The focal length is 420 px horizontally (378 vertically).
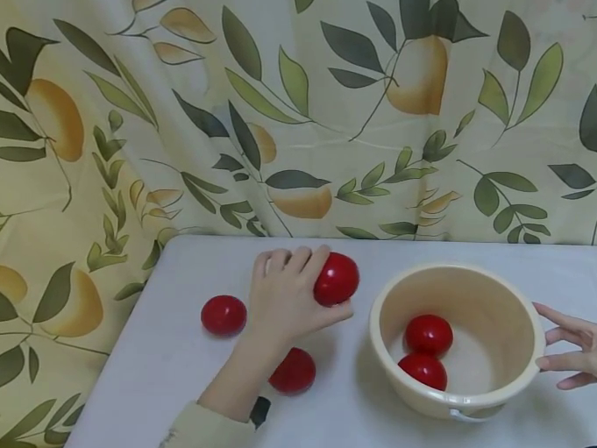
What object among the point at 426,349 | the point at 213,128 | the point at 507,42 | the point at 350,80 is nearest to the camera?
the point at 507,42

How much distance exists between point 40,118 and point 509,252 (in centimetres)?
70.3

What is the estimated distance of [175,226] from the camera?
0.828 metres

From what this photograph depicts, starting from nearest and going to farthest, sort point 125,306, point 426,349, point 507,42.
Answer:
point 507,42 → point 426,349 → point 125,306

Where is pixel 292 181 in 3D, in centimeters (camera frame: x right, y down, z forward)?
(-0.8, -7.4, 66.5)

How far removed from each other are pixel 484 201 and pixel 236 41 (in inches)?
17.35

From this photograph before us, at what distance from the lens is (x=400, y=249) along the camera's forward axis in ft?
2.376

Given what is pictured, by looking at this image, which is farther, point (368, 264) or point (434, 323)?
point (368, 264)

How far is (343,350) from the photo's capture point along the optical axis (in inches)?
23.73

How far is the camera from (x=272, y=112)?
556mm

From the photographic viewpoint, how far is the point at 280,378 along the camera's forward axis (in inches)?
22.99

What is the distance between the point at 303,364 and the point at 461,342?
22.2 centimetres

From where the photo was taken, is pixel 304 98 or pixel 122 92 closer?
pixel 304 98

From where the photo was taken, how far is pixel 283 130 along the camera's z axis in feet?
1.904

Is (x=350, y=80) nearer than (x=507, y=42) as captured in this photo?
No

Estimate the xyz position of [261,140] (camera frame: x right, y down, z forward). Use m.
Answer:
(-0.050, -0.131, 0.604)

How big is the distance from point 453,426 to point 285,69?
536 mm

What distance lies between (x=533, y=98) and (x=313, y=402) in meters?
0.523

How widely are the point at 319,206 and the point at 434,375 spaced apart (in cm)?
33.4

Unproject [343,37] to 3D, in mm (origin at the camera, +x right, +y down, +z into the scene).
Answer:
(50, -229, 463)

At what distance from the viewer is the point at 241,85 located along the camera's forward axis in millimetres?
537

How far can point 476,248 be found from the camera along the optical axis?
0.707 metres

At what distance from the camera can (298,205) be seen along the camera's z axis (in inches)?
27.95
